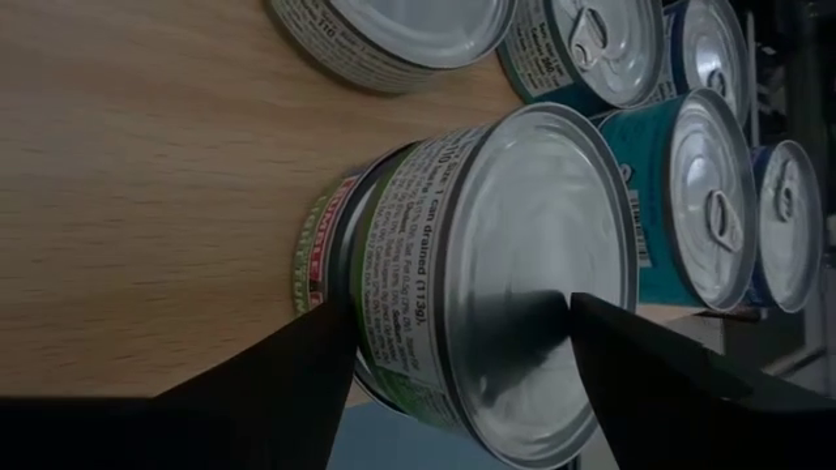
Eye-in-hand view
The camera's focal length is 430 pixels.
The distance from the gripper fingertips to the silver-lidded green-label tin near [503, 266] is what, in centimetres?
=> ~2.1 centimetres
